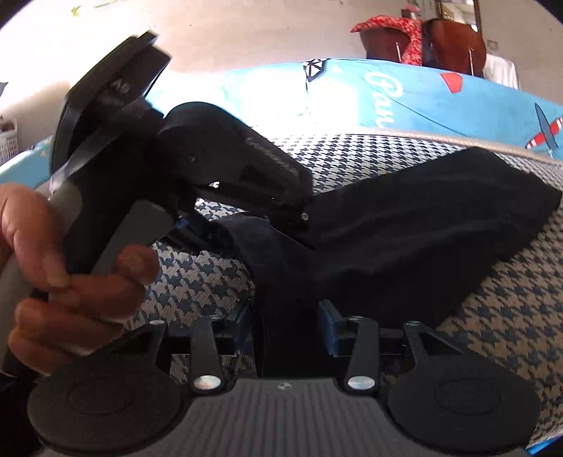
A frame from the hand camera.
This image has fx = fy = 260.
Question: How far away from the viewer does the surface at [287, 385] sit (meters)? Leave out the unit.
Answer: 0.056

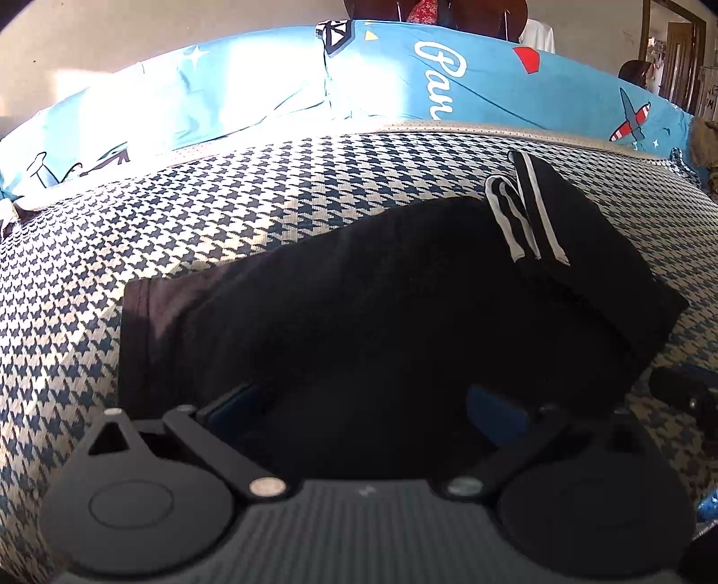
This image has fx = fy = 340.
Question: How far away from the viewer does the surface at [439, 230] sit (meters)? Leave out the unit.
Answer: 0.231

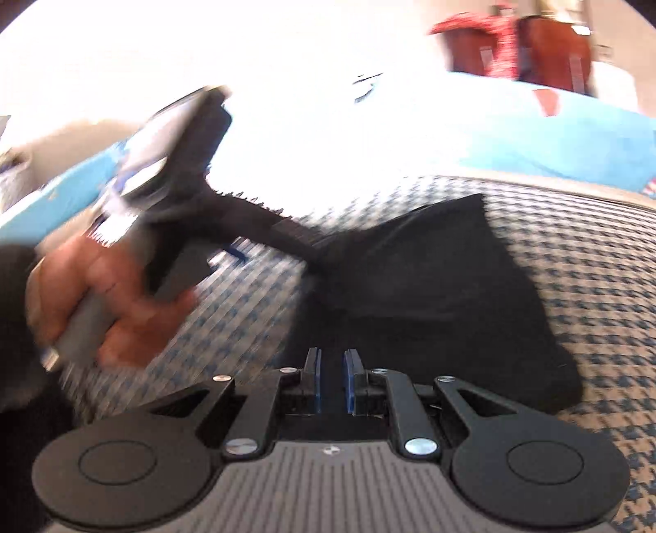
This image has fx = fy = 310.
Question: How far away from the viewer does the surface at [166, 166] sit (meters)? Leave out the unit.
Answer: 0.127

